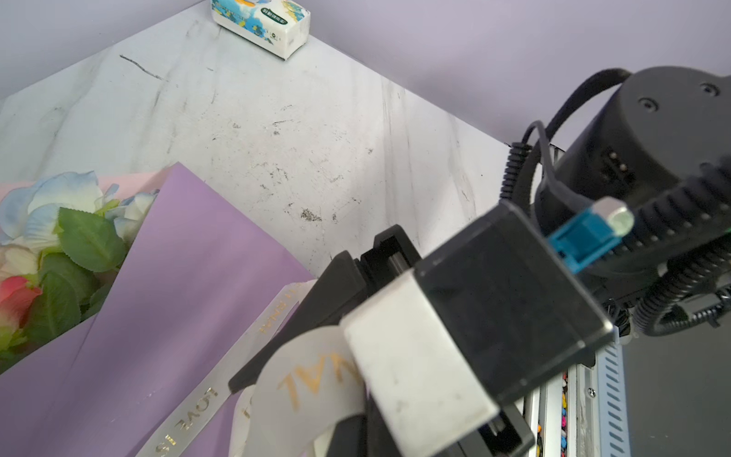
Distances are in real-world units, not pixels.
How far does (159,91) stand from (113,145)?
0.343 ft

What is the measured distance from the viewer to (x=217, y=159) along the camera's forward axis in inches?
16.25

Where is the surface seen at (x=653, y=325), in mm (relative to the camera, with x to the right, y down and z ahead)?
(157, 49, 168)

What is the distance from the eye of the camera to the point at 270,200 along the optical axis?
0.405 metres

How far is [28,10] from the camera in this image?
0.372 metres

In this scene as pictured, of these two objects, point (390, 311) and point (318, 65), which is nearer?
point (390, 311)

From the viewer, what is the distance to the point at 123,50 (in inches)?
18.04

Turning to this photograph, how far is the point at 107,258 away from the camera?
0.285 metres

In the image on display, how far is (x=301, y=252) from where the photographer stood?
382 millimetres

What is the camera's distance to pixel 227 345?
0.300 m

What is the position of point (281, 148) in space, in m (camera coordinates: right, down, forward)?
(-0.122, -0.110, 0.451)

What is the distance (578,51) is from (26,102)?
79.3 centimetres

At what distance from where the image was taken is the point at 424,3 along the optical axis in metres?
0.550

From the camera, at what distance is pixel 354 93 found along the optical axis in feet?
1.815

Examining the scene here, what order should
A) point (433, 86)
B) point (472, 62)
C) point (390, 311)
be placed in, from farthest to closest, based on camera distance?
point (433, 86) → point (472, 62) → point (390, 311)

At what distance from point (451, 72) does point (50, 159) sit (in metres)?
0.631

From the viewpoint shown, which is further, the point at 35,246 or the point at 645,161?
the point at 35,246

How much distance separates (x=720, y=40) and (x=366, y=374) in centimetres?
69.1

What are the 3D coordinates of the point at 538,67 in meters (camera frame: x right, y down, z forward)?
(0.313, -0.272, 0.547)

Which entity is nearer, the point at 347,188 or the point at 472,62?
the point at 347,188

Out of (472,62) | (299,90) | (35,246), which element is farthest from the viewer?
(472,62)

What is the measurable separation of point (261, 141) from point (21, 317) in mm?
294

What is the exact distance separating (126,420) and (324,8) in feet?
2.265
